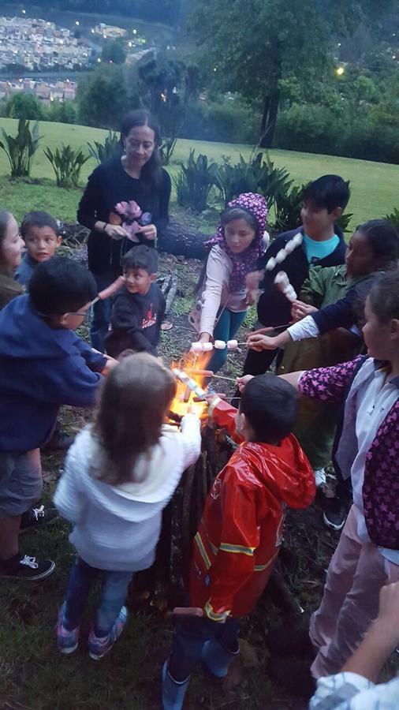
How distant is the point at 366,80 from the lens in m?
11.6

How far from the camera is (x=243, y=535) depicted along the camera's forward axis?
155cm

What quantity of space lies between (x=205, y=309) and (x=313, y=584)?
1.70 meters

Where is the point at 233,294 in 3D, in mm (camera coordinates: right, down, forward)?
(232, -417, 3299)

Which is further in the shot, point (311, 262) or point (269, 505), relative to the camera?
point (311, 262)

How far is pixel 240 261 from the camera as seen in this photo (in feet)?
10.4

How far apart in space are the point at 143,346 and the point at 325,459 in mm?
1342

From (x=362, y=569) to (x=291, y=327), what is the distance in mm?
1258

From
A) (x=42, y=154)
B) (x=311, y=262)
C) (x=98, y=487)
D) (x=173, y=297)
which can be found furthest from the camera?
(x=42, y=154)

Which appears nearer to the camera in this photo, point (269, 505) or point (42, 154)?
point (269, 505)

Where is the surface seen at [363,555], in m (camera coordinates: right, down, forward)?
(0.61, 0.74, 1.77)

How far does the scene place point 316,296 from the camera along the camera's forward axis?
2.86 metres

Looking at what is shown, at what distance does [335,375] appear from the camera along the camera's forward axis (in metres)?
2.10

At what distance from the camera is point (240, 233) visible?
2.98m

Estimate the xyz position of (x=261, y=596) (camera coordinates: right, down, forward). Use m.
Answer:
(0.31, 1.21, 2.40)

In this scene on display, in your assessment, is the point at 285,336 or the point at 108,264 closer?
the point at 285,336

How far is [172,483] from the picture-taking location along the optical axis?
164cm

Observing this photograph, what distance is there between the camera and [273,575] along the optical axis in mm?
2387

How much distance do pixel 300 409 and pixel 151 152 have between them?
2.01 meters

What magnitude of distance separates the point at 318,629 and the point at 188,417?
113cm

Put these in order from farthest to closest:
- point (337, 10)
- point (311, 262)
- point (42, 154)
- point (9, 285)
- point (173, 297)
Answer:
point (42, 154) > point (337, 10) > point (173, 297) > point (311, 262) > point (9, 285)

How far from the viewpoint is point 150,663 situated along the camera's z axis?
207 centimetres

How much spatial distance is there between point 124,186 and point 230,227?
2.92ft
